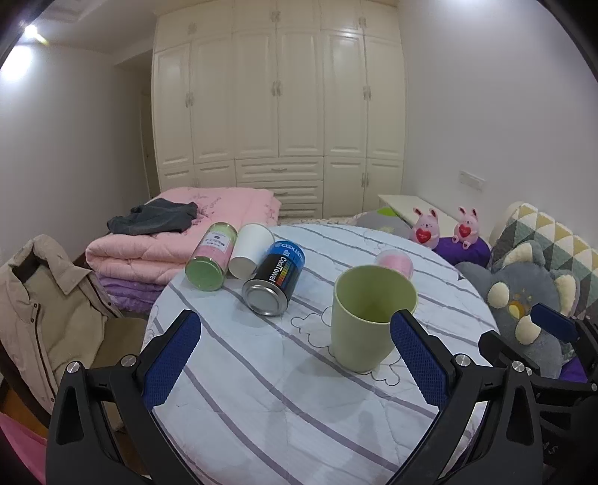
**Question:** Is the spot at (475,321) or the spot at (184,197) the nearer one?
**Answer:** the spot at (475,321)

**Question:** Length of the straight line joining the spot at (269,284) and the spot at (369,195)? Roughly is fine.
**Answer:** 204 cm

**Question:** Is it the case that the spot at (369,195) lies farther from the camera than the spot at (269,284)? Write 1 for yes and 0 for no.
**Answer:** 1

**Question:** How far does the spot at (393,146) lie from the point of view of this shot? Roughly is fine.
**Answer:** 188 cm

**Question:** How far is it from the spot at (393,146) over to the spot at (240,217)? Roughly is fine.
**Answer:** 161 cm

